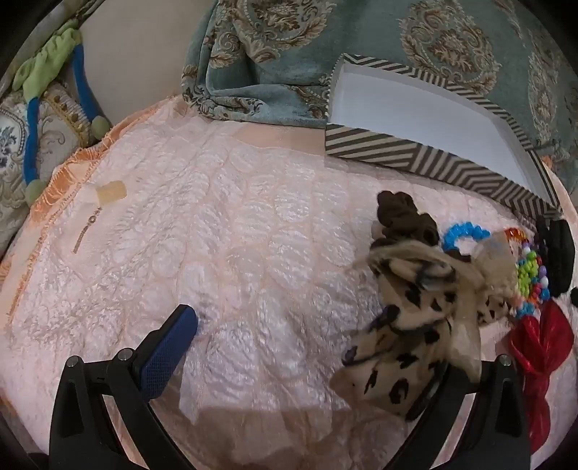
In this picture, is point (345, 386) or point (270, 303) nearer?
point (345, 386)

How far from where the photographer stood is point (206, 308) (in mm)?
99

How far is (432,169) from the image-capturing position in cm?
15.5

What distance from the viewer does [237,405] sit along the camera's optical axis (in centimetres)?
7.1

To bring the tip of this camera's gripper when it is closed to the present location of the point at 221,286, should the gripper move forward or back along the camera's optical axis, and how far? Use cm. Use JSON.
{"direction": "back", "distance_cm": 2.3}

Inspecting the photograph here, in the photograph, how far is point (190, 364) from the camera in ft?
0.26

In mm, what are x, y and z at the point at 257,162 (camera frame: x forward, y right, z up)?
(179, -27, 67)

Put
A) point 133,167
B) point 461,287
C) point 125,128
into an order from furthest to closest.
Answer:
1. point 125,128
2. point 133,167
3. point 461,287

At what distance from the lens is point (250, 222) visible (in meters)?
0.14

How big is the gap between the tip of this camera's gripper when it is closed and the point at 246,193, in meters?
0.08

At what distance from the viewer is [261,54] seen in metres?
0.24

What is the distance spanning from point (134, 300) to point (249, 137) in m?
0.19

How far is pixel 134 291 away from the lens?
0.10 metres

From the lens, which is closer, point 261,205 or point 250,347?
point 250,347

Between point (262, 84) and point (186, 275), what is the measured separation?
0.32m

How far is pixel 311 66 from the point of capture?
0.26 meters

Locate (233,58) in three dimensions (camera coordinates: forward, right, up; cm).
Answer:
(25.1, -8.7, 28.8)

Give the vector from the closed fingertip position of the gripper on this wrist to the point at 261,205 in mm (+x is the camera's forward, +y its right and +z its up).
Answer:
(14, -18, 59)

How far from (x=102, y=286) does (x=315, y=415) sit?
5.89 inches

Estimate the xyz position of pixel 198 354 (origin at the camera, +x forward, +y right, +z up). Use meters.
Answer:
(0.084, -0.040, -0.050)

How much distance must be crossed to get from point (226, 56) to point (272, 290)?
0.35 metres

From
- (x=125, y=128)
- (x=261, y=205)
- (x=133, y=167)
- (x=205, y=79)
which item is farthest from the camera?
(x=125, y=128)

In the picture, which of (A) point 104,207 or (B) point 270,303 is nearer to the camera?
(B) point 270,303

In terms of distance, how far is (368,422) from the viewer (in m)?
0.07

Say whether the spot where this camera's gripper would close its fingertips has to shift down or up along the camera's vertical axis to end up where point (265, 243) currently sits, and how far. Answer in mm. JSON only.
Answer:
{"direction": "up", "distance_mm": 34}

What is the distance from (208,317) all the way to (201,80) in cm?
36.5

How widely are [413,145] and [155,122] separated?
377mm
